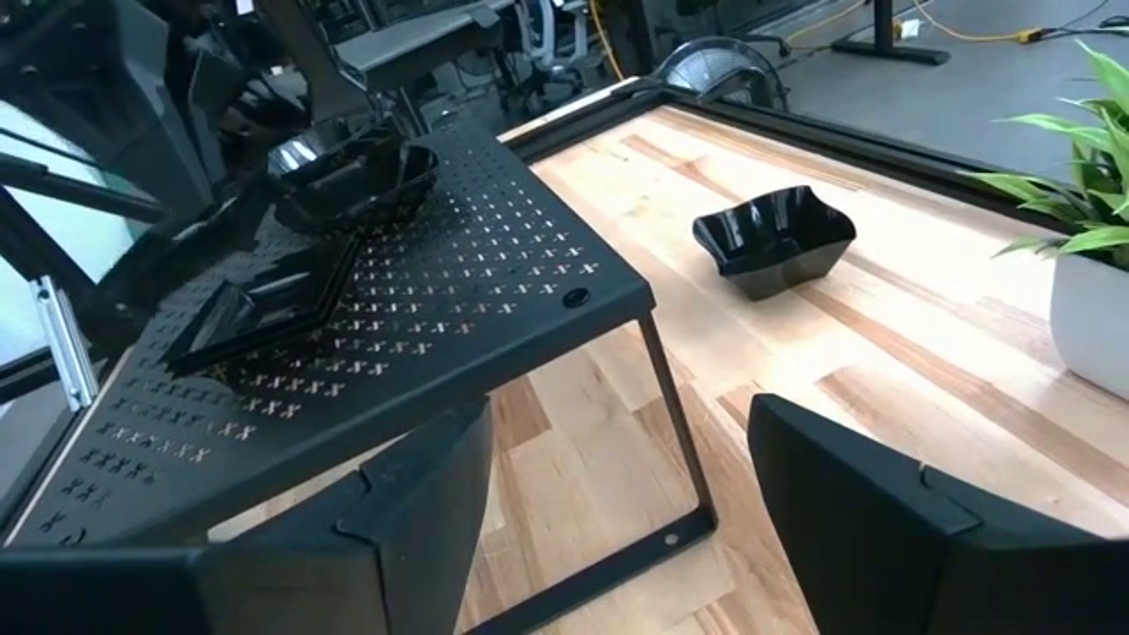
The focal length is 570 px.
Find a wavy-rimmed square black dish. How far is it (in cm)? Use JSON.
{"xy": [773, 240], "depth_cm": 39.5}
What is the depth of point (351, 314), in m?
0.23
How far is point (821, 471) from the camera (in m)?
0.08
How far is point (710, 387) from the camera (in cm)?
32.4
